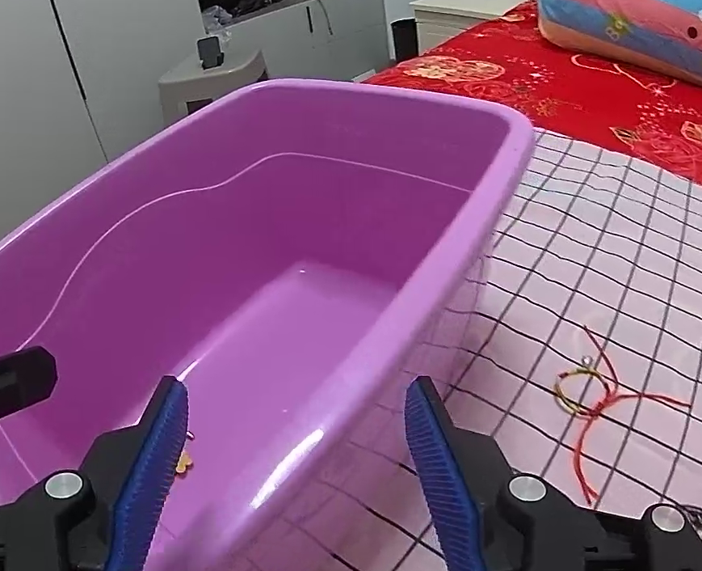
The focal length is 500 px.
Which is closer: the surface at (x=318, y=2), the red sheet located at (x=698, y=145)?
red sheet located at (x=698, y=145)
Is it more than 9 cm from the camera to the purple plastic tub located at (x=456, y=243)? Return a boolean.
true
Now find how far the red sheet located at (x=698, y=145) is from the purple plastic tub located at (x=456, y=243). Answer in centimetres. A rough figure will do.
72
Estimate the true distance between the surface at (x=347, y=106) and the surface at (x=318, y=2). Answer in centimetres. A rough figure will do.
184
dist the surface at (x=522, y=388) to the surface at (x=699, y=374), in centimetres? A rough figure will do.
17
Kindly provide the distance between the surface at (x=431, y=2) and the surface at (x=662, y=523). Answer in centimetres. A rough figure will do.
195
